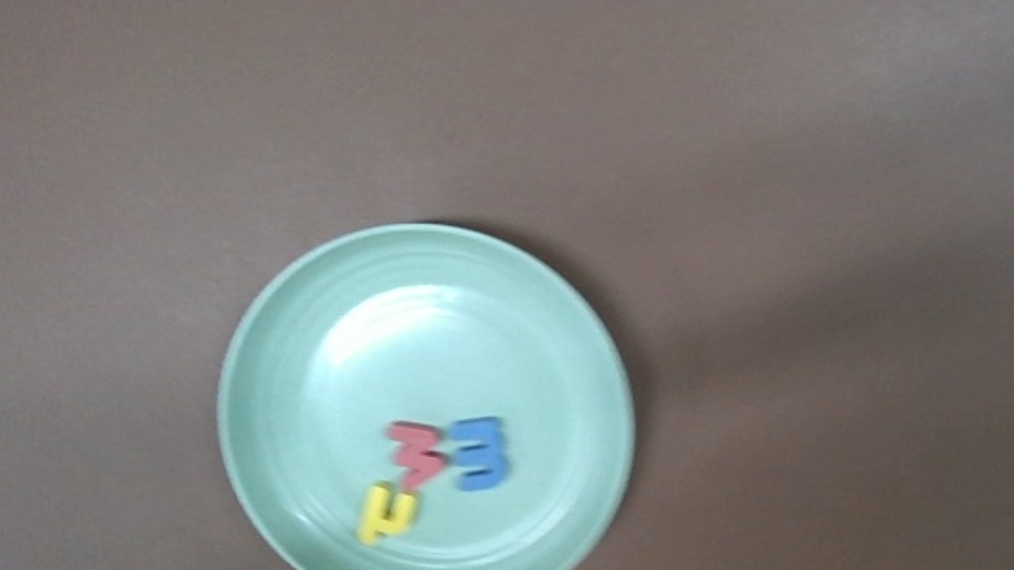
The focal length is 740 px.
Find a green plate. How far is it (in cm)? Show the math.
Position in the image: (437, 329)
Edge pixels: (219, 420), (632, 420)
Apparent size = 632 − 219 = 413 px
Real size ≈ 19.9 cm
Distance = focal length × real size ÷ apparent size = 740 × 19.9 ÷ 413 = 35.7 cm
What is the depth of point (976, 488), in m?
0.402
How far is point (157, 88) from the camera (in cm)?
34.8
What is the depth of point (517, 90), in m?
0.352
